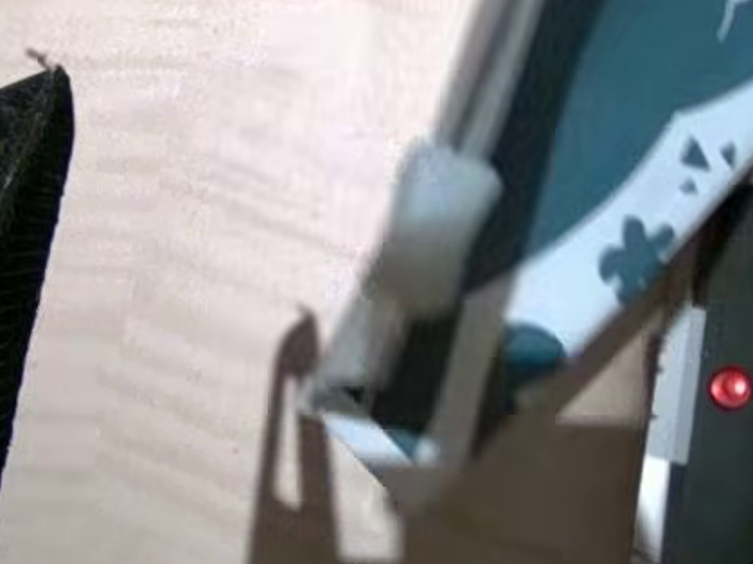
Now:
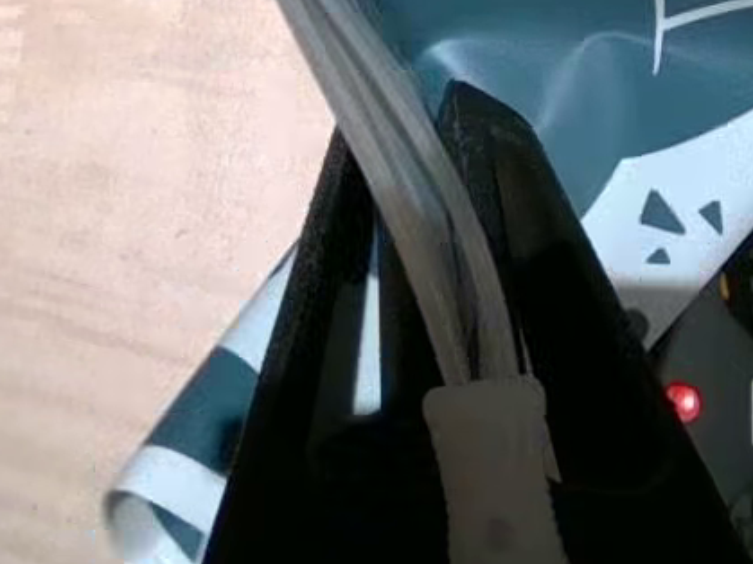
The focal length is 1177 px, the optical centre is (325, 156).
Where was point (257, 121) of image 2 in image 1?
[436, 40]
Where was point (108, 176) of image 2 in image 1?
[290, 77]
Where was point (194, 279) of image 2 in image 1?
[366, 180]
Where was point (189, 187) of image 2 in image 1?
[366, 94]
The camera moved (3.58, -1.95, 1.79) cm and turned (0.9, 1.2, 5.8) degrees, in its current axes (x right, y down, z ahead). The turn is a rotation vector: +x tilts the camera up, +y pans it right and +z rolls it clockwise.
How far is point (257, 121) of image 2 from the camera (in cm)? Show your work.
In image 1: (436, 40)
Lens distortion: small
Corrected for the turn = (436, 40) rotated by (-0.9, -1.2, -5.8) degrees = (400, 49)
Disparity in x = 400 - 257 = 143 px
Pixels from centre = 400 - 325 = 75 px
Depth = (focal length * move right - pixels from centre * move ahead) / disparity = (1177 * 3.58 - 75 * 1.79) / 143 = (4213.66 - 134.25) / 143 = 4079.41 / 143 = 28.5 cm
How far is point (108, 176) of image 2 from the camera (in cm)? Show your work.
In image 1: (290, 77)
Lens distortion: small
Corrected for the turn = (290, 77) rotated by (-0.9, -1.2, -5.8) degrees = (259, 101)
Disparity in x = 259 - 108 = 151 px
Pixels from centre = 259 - 325 = -66 px
Depth = (focal length * move right - pixels from centre * move ahead) / disparity = (1177 * 3.58 - (-66) * 1.79) / 151 = (4213.66 - (-118.14)) / 151 = 4331.8 / 151 = 28.7 cm
